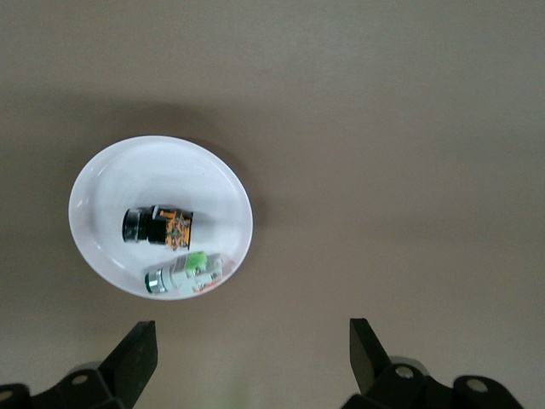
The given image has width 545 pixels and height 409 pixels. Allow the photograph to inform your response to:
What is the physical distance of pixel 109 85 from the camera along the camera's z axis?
0.301 m

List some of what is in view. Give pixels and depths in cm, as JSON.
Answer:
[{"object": "switch", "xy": [182, 273], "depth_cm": 33.9}, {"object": "plate", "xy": [101, 180], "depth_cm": 33.0}]

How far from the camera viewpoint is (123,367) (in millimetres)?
118

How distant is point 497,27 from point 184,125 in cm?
31.7

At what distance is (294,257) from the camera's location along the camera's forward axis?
386 millimetres

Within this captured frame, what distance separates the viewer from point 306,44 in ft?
0.998

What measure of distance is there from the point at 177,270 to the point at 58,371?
0.235 meters

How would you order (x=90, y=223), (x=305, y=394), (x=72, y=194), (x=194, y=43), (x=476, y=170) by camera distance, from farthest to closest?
1. (x=305, y=394)
2. (x=476, y=170)
3. (x=90, y=223)
4. (x=72, y=194)
5. (x=194, y=43)

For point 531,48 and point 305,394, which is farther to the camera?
point 305,394

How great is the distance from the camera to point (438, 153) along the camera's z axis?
13.98 inches

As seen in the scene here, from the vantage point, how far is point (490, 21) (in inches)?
12.27

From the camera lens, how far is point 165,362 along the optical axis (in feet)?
1.393

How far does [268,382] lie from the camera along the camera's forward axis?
454mm

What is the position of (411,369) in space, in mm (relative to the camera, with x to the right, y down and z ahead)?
(44, 52, 104)

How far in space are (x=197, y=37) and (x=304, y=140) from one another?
0.138m

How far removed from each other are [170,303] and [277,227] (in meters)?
0.159

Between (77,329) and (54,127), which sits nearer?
(54,127)

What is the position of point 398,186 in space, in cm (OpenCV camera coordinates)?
(13.8, -2.2, 36.5)
